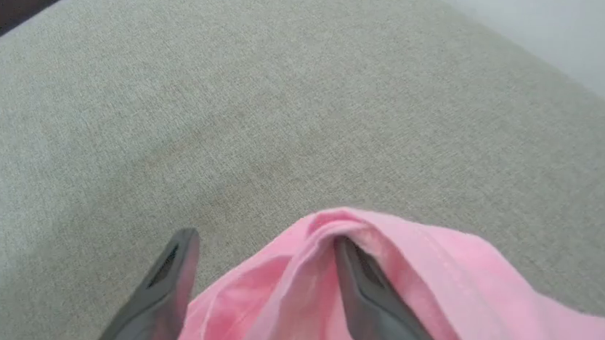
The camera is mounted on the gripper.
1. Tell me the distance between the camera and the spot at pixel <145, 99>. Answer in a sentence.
From where the picture was taken, the spot at pixel <145, 99> is about 23.7 centimetres away.
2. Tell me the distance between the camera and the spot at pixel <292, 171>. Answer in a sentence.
From where the picture was taken, the spot at pixel <292, 171> is about 20.5 centimetres away.
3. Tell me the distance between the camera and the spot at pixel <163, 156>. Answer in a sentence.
From where the picture was taken, the spot at pixel <163, 156> is about 21.1 centimetres away.
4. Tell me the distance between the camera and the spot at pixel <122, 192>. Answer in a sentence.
From where the picture was taken, the spot at pixel <122, 192> is about 19.8 centimetres away.
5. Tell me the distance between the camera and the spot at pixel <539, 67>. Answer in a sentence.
From where the picture was taken, the spot at pixel <539, 67> is about 29.5 centimetres away.
